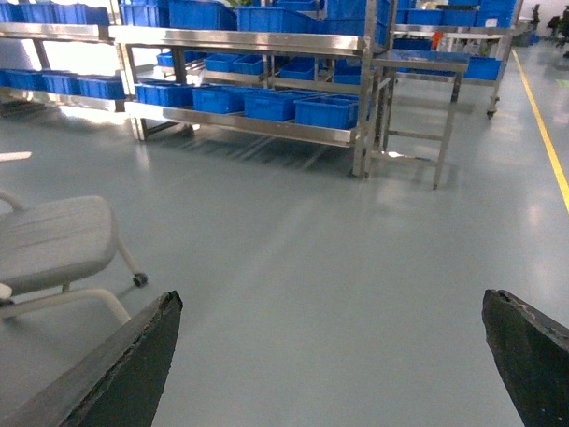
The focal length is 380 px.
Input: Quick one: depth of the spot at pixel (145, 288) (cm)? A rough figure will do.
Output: 163
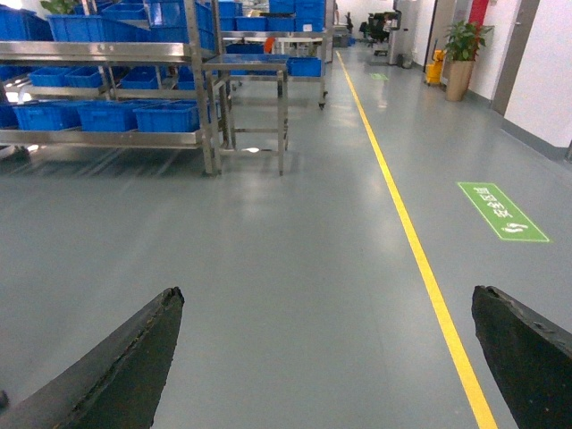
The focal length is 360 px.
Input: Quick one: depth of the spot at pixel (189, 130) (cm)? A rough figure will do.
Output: 243
